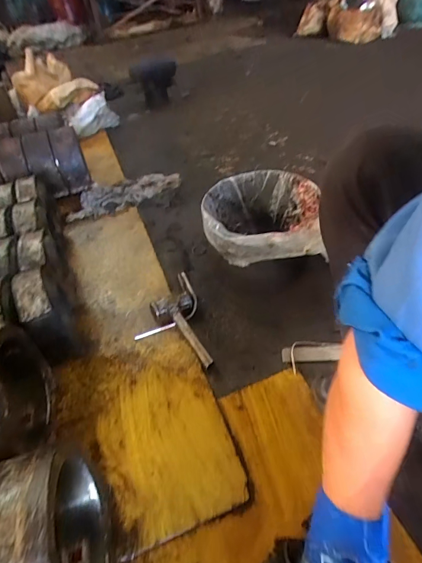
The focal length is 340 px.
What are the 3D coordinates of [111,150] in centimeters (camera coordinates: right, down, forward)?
(-49.5, -65.1, 171.3)

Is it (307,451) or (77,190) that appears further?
(77,190)

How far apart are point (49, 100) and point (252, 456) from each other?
1641mm

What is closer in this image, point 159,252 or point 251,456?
point 251,456

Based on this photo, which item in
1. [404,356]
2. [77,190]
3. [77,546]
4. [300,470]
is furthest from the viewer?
[77,190]

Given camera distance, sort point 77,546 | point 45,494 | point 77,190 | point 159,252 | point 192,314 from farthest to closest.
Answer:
1. point 77,190
2. point 159,252
3. point 192,314
4. point 77,546
5. point 45,494

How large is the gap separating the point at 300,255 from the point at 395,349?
0.475 metres

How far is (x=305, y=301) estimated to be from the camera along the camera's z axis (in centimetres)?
88.0

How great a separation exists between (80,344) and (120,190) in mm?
655

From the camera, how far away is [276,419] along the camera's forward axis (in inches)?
25.02

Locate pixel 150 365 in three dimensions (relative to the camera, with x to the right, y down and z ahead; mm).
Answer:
(-130, 181, 743)

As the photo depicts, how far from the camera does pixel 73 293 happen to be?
35.02 inches

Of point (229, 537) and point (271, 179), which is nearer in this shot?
point (229, 537)

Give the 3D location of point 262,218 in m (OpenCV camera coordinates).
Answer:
(0.151, -0.183, 0.999)

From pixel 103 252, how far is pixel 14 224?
25.2cm

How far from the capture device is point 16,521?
346 mm

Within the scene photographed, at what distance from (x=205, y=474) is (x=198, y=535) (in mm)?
84

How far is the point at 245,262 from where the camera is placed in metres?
0.796

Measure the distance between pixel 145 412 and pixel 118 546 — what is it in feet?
0.688

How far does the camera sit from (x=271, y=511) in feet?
1.751

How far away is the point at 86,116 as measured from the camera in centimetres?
173.5

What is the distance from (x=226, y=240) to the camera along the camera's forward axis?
30.95 inches

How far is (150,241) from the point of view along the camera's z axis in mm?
1079
